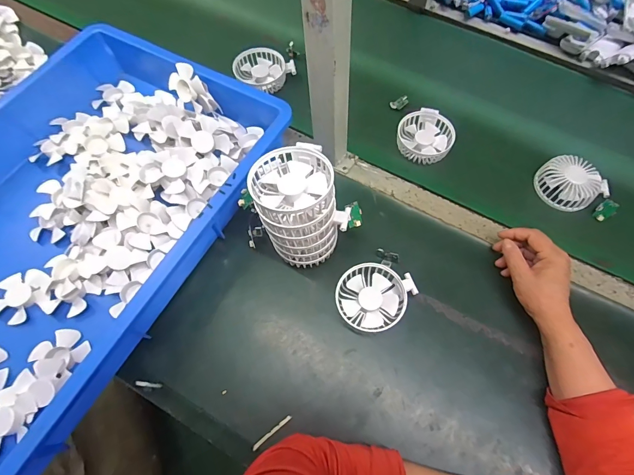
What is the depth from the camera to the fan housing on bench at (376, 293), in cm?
45.5
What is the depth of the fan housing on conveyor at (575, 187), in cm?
53.7
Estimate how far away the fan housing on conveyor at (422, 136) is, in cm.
56.1
